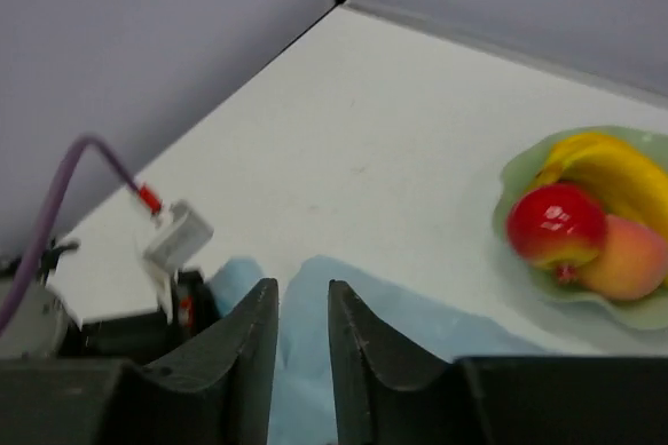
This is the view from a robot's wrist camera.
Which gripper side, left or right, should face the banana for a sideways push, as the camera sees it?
right
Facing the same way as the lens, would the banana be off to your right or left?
right
